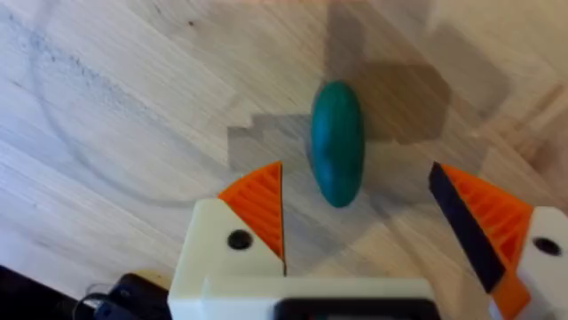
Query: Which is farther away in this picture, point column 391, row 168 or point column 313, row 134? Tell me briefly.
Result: Point column 391, row 168, by depth.
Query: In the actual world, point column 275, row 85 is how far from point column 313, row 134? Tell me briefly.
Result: Roughly 4.1 centimetres in a straight line.
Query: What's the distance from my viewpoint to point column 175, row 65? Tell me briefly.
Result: Somewhere near 20.7 centimetres.
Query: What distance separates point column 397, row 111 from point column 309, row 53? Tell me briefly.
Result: It's about 7.1 centimetres.
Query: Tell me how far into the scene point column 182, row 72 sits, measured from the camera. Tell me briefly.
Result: Roughly 20.9 centimetres from the viewpoint.
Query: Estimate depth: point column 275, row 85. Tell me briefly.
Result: It's roughly 21.1 centimetres from the lens.
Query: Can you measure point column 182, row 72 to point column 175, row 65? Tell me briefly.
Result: I get 0.6 centimetres.
